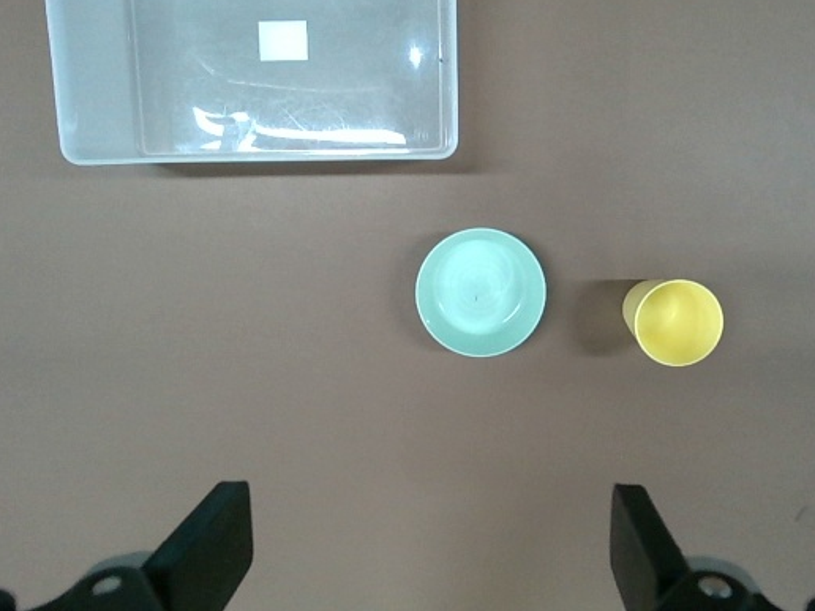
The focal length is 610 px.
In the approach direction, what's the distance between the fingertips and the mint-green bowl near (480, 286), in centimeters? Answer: 44cm
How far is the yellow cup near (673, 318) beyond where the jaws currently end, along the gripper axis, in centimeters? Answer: 40cm
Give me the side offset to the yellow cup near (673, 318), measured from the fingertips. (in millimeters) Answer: Right: 198mm
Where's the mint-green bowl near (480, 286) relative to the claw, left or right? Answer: Right
